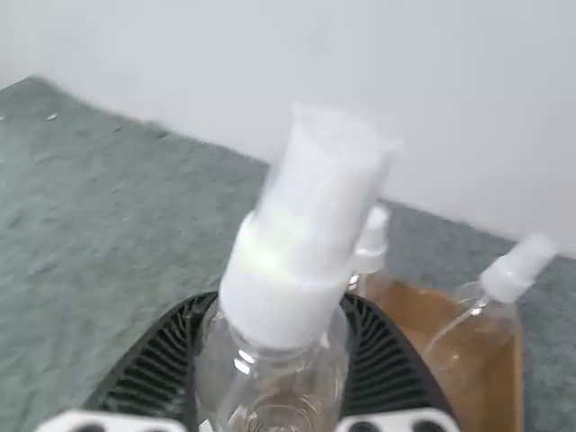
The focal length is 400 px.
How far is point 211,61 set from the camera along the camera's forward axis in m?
0.56

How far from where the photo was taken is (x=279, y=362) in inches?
3.98

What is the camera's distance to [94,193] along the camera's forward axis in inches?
19.44

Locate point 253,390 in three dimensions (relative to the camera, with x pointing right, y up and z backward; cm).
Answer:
(-1.1, -4.3, -10.1)

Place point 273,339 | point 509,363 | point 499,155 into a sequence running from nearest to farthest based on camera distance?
point 273,339 → point 509,363 → point 499,155

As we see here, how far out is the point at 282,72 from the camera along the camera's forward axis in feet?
1.74

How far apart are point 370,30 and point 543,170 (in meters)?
0.26

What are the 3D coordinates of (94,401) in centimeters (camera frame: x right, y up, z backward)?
(-4.0, -3.6, -8.0)

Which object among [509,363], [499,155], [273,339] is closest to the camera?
[273,339]

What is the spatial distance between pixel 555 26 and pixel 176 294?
43.7 cm

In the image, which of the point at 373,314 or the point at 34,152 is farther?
the point at 34,152

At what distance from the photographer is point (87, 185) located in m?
0.50

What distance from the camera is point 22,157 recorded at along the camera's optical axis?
0.52 metres

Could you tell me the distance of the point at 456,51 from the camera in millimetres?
428

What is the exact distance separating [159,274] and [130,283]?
0.03 metres

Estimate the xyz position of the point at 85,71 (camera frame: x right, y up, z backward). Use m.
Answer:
(-0.342, 0.236, -0.661)

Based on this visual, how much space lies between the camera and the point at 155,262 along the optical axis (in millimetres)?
424

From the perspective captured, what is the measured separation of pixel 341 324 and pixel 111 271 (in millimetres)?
360

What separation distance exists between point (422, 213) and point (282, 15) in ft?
0.98

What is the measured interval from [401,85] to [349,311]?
1.386 feet

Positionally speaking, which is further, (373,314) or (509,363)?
(509,363)

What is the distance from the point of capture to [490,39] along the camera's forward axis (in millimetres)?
406

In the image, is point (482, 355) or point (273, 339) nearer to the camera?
point (273, 339)
